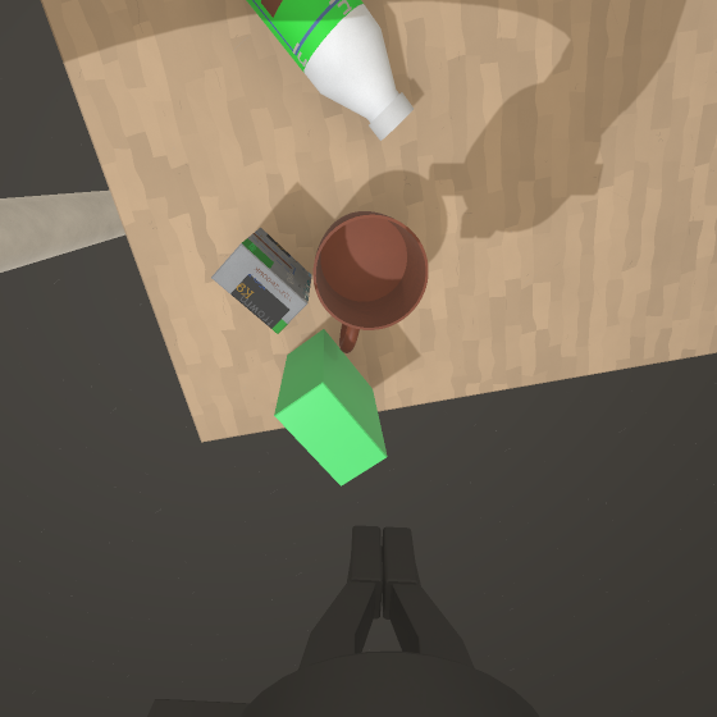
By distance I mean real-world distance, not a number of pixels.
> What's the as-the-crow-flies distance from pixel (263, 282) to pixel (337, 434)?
0.11 m
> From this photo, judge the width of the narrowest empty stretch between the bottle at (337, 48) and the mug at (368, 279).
0.05 m
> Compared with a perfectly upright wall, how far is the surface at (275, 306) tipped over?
90 degrees
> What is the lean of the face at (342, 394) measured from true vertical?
1 degree
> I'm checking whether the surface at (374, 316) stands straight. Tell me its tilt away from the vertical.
2 degrees
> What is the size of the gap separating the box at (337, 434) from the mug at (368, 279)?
0.01 m
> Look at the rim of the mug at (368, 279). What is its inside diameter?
0.08 m
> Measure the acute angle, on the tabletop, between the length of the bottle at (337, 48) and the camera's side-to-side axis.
48 degrees
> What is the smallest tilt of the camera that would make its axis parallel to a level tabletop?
67 degrees
